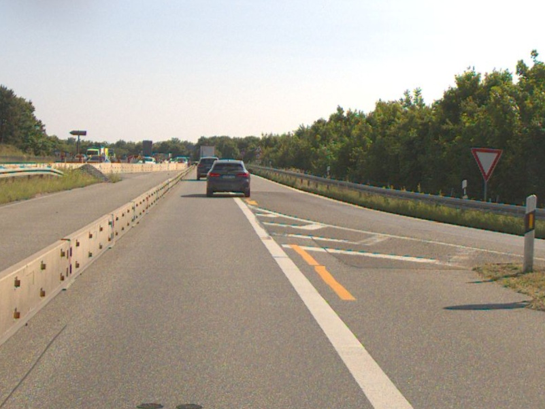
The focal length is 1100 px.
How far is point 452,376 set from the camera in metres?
7.91

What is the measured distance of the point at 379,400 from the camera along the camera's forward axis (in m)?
7.06

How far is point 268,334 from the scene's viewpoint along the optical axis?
377 inches

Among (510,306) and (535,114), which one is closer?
(510,306)

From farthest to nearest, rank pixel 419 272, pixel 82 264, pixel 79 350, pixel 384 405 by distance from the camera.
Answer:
1. pixel 419 272
2. pixel 82 264
3. pixel 79 350
4. pixel 384 405

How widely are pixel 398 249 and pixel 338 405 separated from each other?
40.8ft

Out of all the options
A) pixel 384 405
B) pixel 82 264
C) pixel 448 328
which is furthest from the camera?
pixel 82 264

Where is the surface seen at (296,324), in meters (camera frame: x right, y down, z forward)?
(0.22, 1.06, 10.16)

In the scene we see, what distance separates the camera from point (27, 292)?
32.7ft

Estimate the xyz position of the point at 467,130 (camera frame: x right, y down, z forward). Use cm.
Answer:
(847, -307, 4789)

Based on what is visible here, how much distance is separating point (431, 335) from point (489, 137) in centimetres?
3420

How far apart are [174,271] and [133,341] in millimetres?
5579

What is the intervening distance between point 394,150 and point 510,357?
50.3m

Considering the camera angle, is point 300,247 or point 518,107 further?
point 518,107

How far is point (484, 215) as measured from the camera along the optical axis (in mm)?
32845

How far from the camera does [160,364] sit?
320 inches

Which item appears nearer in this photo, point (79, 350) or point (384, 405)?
point (384, 405)

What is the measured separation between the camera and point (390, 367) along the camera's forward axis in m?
8.22

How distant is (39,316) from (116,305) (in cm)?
101

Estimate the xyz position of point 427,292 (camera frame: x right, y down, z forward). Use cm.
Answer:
(177, 97, 1270)

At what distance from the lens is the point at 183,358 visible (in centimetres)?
845

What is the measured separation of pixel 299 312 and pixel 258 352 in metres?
2.36

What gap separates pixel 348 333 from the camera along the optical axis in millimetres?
9698
